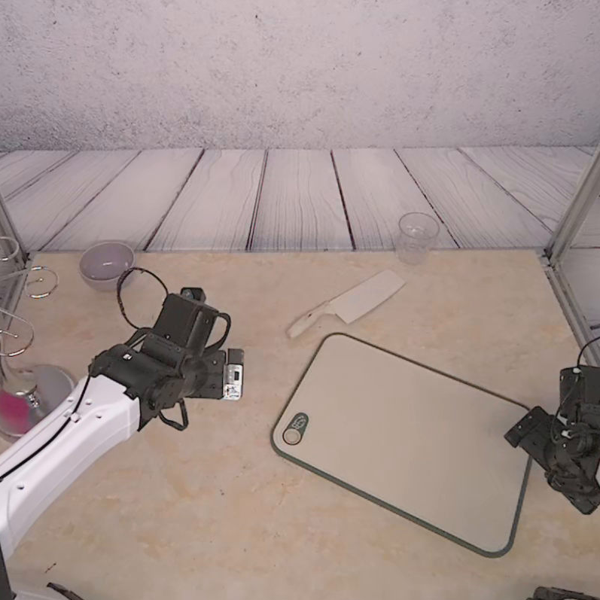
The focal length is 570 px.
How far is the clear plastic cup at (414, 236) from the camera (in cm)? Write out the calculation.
Endpoints: (405, 261), (424, 210)
True size ≈ 11.4 cm
Size in pixels = sqrt((424 - 405)^2 + (261 - 210)^2) = 54 px
Depth = focal length * true size / size in pixels = 570 * 11.4 / 54 = 120.3 cm
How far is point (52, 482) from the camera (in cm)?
48.4
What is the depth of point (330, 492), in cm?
89.8
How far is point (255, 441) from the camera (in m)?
0.958
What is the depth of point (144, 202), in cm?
117.4
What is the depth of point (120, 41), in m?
0.931
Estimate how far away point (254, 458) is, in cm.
93.7
